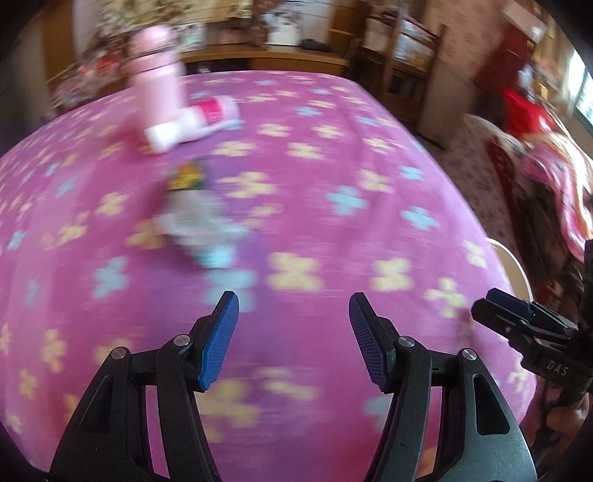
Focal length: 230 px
* **farther from viewpoint the small green-yellow packet located at (184, 177) vs the spot at (345, 155):** The spot at (345, 155)
* **the pink flowered tablecloth located at (334, 167) distance from viewpoint:** 26.6 cm
* **camera-to-pink bottle located at (157, 89) distance:** 19.6 cm
* **the low cabinet located at (266, 59) vs the white-and-pink tube located at (192, 124) closest:** The white-and-pink tube
* **the spot at (396, 377) distance from viewpoint:** 6.2 cm
* **shallower of the spot at (440, 99) and the spot at (177, 84):** The spot at (177, 84)
* **the spot at (258, 390) camera distance:** 12.7 cm
* **the spot at (474, 312) z-depth:** 13.1 cm
